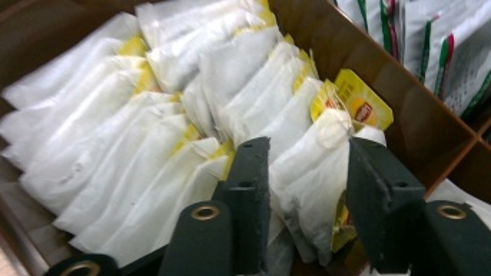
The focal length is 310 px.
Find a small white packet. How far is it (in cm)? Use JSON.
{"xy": [37, 86], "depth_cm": 10.0}
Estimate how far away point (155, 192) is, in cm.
10.2
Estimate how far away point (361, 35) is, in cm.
12.2
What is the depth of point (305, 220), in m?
0.109
